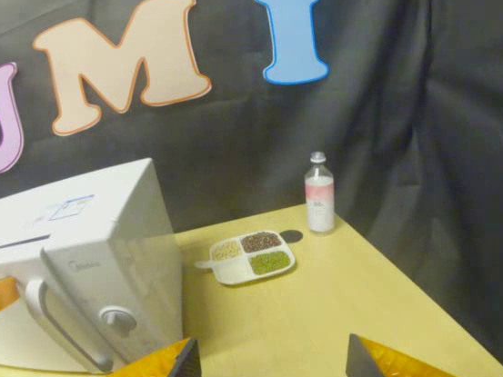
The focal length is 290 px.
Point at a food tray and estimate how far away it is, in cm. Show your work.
Pixel: (236, 253)
Edge pixels: (203, 267), (289, 247)
Size in the image = √((289 - 203)² + (267 - 247)²) = 88 px
Physical size ≈ 17.7 cm
Depth = focal length · physical size / size in the image = 290 · 17.7 / 88 = 58.3 cm
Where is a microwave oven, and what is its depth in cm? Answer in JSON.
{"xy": [74, 237], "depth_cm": 23.4}
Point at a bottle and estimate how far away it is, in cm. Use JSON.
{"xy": [321, 183], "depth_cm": 56.0}
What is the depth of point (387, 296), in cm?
42.1
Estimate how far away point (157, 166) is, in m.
0.605
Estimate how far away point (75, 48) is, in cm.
40.0
